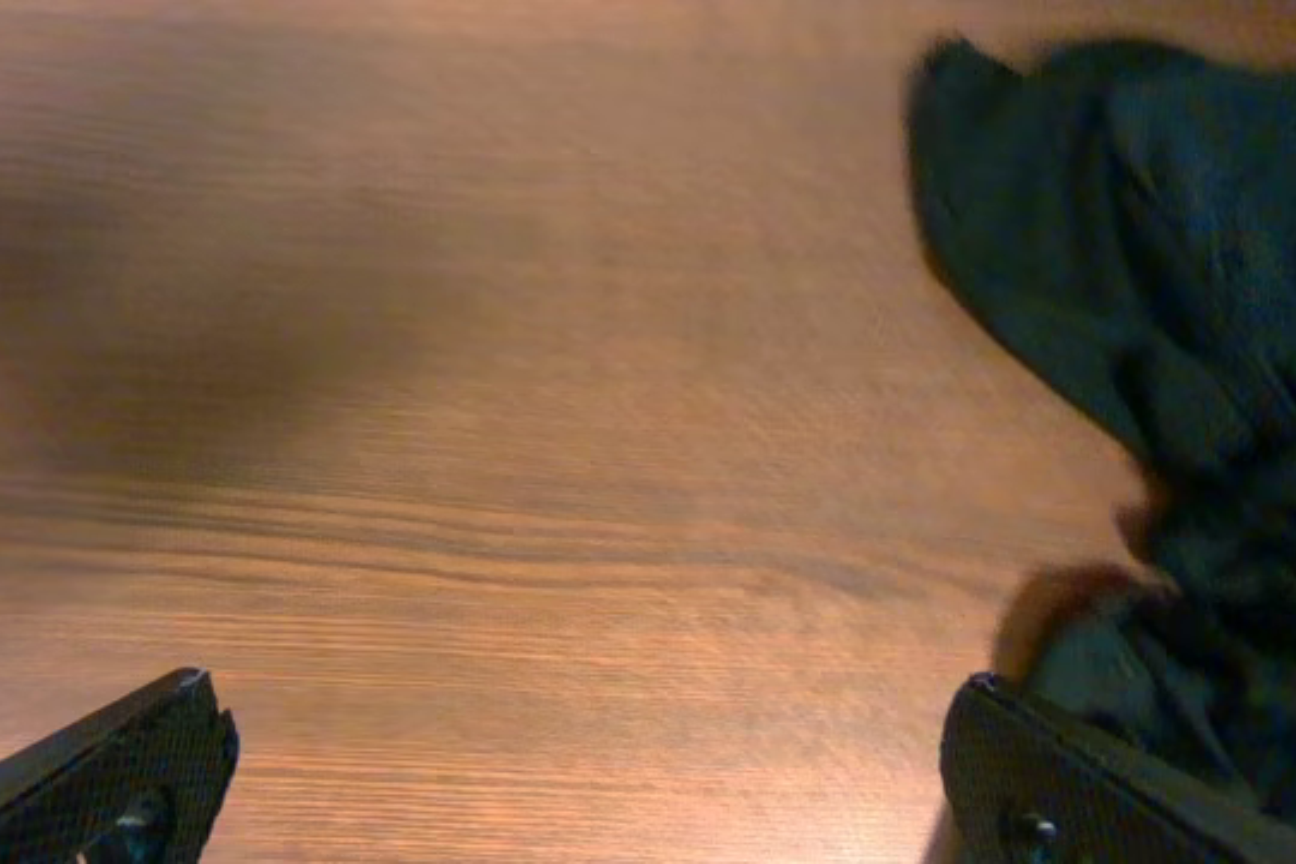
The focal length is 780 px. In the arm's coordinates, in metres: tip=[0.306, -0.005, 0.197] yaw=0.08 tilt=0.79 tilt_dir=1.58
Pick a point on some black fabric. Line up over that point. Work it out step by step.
Black fabric: at (1136, 171)
Where the gripper would land: (549, 721)
Gap right in the image ≈ 0.270 m
Gap up in the image ≈ 0.242 m
Image right, in the arm's axes = (cos(yaw), sin(yaw)) = (cos(0.08), sin(0.08)) = (0.997, 0.080)
Image up, in the arm's axes = (-sin(yaw), cos(yaw)) = (-0.080, 0.997)
Move = gap right × image right + gap up × image up = 0.270 × (0.997, 0.080) + 0.242 × (-0.080, 0.997) = (0.250, 0.263) m
Target = tip + move = (0.306, -0.005) + (0.250, 0.263) = (0.556, 0.258) m
Distance to move = √(0.250² + 0.263²) = 0.363 m
Lined up already (within 0.02 m)? 0.363 ≥ 0.02, so no
